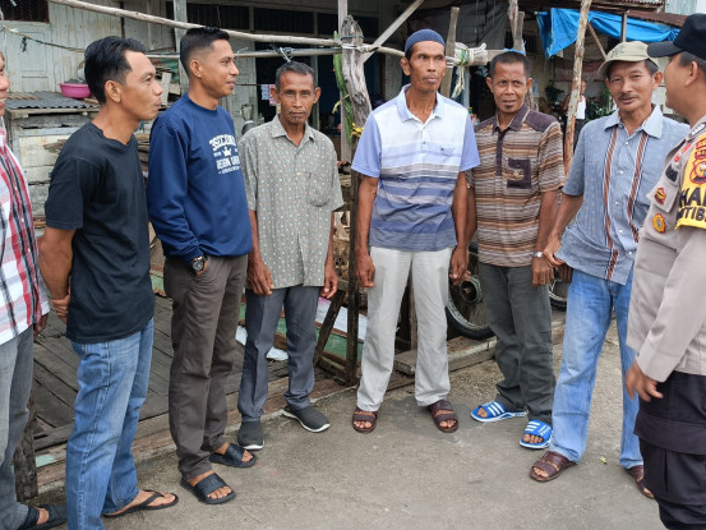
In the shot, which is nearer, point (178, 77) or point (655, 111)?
point (655, 111)

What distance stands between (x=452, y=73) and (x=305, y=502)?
7858mm

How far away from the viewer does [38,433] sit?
12.1ft

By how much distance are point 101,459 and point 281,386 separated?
1.78 meters

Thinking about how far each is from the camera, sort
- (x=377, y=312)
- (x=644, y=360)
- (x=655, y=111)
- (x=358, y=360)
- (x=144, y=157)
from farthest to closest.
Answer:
1. (x=144, y=157)
2. (x=358, y=360)
3. (x=377, y=312)
4. (x=655, y=111)
5. (x=644, y=360)

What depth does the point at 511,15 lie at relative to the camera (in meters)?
8.84

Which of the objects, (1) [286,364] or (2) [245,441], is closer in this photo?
(2) [245,441]

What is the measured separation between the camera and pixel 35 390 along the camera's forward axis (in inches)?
167

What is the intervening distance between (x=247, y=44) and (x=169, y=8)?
1438 millimetres

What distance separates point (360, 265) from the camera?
3.75 m

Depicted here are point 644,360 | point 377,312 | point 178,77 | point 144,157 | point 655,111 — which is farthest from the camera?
point 178,77

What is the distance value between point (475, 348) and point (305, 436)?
61.1 inches

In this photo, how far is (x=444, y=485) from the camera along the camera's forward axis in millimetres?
3275

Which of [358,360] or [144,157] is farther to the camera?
[144,157]

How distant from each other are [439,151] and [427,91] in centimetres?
32

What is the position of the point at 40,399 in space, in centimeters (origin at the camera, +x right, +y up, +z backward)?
(-183, -78, -416)

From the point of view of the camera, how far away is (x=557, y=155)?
3538mm

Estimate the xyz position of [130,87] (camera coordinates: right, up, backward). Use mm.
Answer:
(-793, 634, -2453)

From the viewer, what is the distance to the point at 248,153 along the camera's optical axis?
343cm

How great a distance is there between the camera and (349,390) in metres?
4.28

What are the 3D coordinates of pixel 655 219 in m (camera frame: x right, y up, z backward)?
(1.02, 0.15, -2.29)

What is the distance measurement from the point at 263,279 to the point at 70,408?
158 centimetres

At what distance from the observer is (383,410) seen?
4.03 m
